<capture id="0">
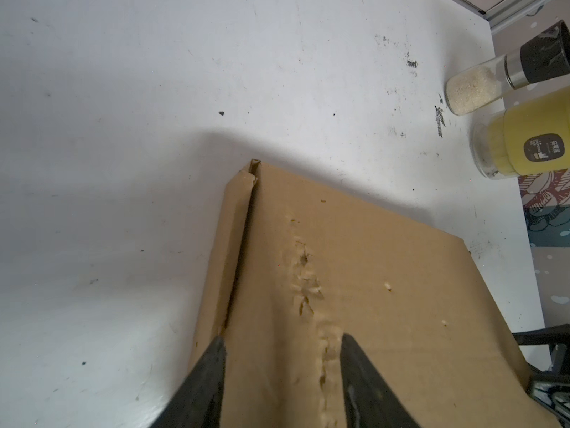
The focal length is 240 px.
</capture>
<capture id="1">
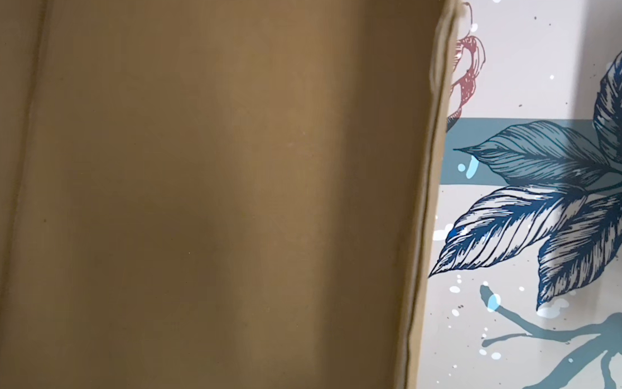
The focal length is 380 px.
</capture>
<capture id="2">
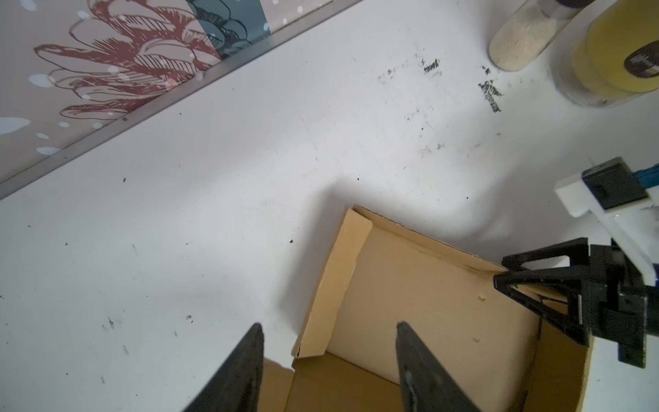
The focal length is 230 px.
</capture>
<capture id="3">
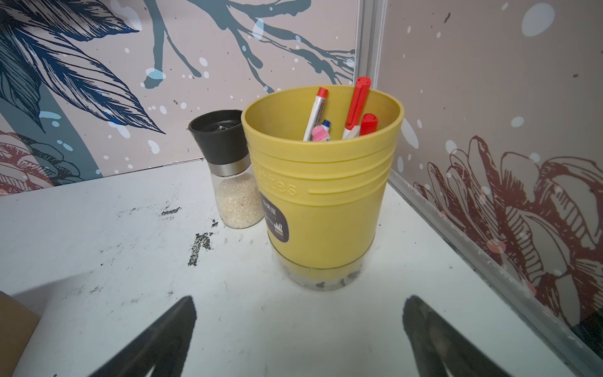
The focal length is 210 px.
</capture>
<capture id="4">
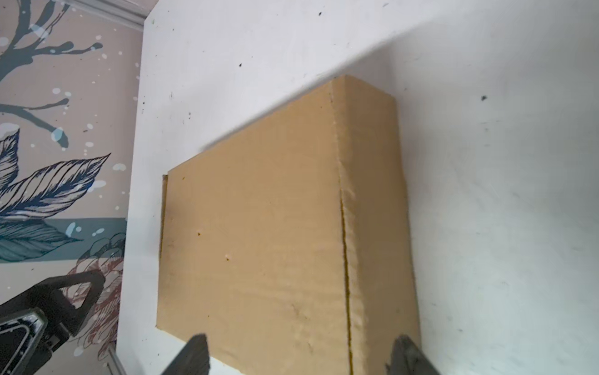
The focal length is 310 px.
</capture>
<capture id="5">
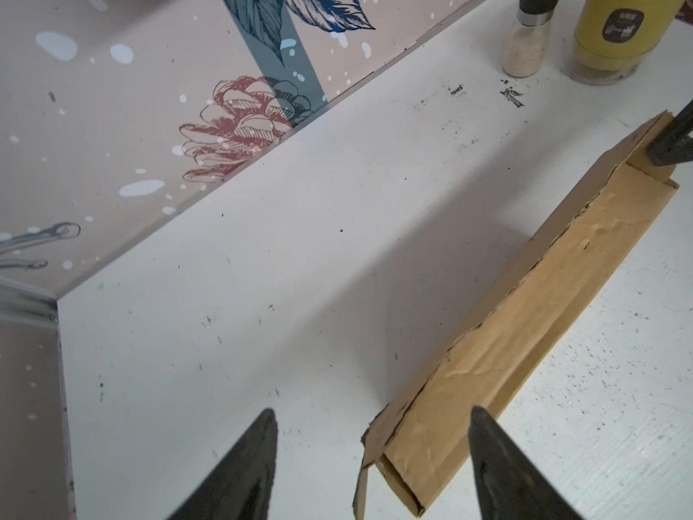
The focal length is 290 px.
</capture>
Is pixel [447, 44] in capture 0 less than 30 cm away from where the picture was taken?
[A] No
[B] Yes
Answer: A
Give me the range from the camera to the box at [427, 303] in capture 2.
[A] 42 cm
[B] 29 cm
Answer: B
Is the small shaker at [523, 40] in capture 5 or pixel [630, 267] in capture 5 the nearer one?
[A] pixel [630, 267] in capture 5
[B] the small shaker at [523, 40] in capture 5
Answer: A
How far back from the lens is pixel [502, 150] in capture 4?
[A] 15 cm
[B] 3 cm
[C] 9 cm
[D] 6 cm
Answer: A
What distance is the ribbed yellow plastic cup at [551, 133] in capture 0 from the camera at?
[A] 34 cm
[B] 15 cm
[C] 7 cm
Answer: A
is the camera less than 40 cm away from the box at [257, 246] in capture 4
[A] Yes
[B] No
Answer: A
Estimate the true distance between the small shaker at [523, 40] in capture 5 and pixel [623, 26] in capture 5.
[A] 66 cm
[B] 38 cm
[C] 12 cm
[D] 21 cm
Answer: C
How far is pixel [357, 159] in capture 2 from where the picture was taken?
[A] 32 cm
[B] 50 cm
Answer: A
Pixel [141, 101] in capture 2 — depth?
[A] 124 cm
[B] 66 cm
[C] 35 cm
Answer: C
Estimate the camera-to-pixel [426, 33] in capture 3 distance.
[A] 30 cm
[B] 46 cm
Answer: A
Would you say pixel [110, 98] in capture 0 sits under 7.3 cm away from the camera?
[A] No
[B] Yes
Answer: A
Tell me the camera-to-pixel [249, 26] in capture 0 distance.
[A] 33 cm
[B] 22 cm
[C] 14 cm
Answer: B
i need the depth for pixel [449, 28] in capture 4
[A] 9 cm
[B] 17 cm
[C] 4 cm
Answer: B
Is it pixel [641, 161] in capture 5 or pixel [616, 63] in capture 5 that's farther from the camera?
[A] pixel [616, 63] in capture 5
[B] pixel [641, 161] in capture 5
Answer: A
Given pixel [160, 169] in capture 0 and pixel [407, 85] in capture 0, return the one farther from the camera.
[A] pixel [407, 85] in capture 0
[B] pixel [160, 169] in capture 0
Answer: A
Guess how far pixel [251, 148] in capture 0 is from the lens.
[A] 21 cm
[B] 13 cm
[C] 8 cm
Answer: A
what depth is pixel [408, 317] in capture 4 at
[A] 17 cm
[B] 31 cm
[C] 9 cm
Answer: A
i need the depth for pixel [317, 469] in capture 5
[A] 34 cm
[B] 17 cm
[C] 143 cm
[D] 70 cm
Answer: A
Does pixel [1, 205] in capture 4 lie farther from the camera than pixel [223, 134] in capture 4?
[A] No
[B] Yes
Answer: B
